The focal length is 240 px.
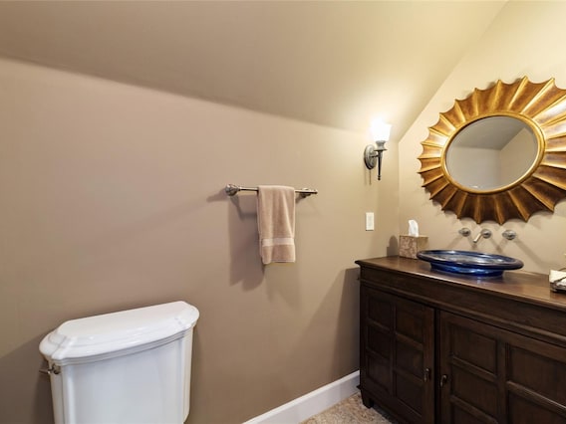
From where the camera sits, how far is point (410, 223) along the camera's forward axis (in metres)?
1.72

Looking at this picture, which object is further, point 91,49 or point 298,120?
point 298,120

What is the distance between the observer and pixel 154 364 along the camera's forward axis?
0.86 metres

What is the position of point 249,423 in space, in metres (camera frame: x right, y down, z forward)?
(-0.19, 1.16, 1.32)

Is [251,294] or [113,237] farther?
[251,294]

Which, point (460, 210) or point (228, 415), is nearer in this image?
point (228, 415)

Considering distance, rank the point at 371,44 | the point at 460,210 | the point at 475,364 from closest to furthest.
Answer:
the point at 475,364
the point at 371,44
the point at 460,210

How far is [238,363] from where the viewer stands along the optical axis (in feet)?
4.30

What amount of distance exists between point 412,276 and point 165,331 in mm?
1204

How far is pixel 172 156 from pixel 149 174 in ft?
0.44

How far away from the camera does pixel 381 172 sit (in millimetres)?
1860

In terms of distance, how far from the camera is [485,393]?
1060mm

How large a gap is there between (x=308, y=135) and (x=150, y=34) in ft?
3.08

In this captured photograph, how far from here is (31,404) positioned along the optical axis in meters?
0.88

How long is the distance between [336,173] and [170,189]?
1.05 meters

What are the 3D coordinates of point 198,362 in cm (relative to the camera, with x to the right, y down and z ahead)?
(-43, 76, 120)

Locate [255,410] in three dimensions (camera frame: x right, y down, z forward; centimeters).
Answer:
(-16, 112, 136)

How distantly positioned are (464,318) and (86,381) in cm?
149

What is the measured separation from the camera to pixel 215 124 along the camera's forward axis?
124 centimetres

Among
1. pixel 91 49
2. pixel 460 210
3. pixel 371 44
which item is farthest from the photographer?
pixel 460 210

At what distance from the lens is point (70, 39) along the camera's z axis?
882 mm

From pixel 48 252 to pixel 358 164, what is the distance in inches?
68.9

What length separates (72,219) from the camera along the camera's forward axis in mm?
936
